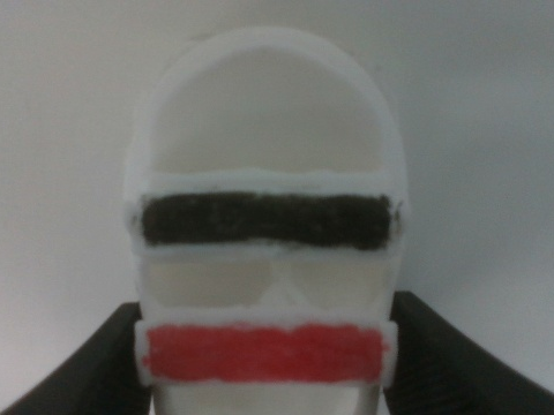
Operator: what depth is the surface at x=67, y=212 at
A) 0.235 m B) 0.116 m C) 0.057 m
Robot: B) 0.116 m
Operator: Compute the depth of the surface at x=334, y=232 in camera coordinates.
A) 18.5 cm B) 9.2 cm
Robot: B) 9.2 cm
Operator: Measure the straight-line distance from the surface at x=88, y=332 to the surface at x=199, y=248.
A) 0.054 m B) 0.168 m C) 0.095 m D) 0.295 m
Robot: A) 0.054 m
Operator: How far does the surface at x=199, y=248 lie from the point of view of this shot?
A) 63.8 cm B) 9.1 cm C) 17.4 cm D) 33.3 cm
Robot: B) 9.1 cm
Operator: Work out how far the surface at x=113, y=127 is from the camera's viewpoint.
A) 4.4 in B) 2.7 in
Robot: A) 4.4 in
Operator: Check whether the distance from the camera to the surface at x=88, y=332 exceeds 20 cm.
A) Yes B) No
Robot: B) No
